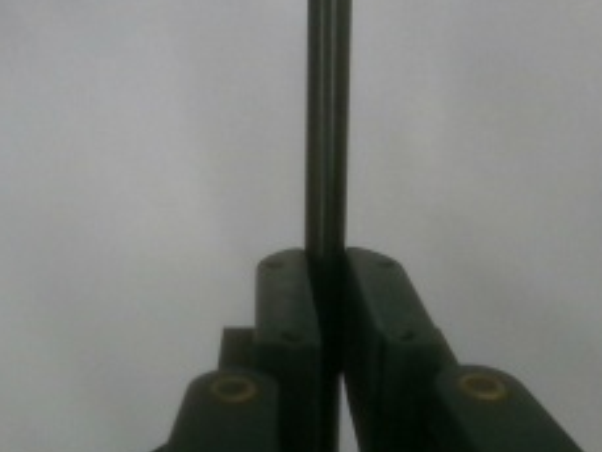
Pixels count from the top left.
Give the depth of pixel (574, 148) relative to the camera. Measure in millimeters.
152 mm
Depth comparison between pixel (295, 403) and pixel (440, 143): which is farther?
pixel (440, 143)
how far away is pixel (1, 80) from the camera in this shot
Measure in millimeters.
172 mm
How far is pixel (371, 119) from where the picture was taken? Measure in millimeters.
158 mm
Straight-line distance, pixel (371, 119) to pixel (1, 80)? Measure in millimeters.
112 mm
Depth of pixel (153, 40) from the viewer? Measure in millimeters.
170 mm
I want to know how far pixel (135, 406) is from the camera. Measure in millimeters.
145 mm
